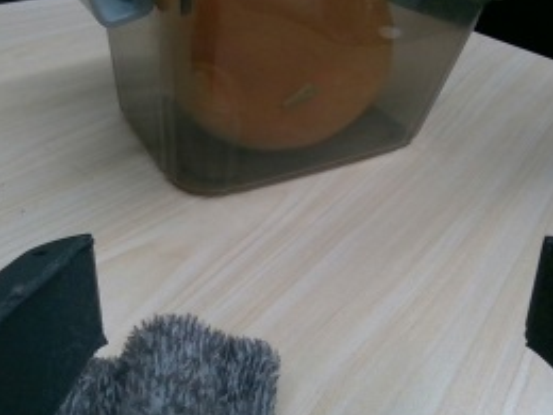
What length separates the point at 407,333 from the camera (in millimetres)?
213

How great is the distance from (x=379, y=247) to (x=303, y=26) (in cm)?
12.2

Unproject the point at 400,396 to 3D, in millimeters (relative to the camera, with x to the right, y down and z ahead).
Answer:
(51, 78, 188)

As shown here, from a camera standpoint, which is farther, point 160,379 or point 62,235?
point 62,235

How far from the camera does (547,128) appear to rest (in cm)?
40.3

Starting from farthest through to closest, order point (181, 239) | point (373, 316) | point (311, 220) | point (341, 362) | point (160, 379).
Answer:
1. point (311, 220)
2. point (181, 239)
3. point (373, 316)
4. point (341, 362)
5. point (160, 379)

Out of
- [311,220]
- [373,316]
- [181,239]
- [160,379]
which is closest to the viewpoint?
[160,379]

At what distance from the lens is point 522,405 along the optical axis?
19.2 cm

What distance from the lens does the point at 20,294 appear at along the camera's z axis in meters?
0.068

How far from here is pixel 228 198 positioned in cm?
26.8

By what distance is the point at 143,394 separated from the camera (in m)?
0.137

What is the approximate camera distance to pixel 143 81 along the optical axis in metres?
0.254

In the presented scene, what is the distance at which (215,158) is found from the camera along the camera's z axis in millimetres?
250

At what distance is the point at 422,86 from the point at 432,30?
40 mm

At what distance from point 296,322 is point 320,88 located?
0.126 m

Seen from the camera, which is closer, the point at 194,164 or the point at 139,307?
the point at 139,307

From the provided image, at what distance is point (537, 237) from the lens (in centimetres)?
28.4

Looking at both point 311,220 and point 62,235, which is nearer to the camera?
point 62,235

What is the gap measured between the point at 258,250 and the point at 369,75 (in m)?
0.119

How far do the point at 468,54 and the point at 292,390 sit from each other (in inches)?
18.33

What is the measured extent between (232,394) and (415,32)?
21.8cm

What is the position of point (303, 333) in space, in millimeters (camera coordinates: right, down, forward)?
(12, 56, 205)

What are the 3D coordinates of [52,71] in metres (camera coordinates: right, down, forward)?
(-0.173, -0.105, 0.356)
